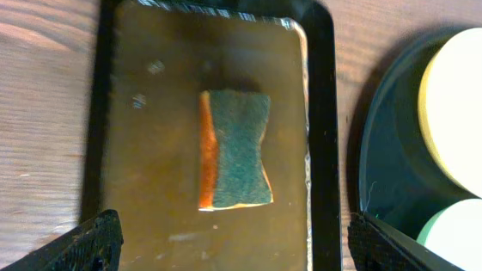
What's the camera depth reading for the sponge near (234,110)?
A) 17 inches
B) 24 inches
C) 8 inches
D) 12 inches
C)

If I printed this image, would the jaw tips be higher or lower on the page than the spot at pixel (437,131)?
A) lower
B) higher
A)

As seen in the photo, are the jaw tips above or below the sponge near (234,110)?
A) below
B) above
A)

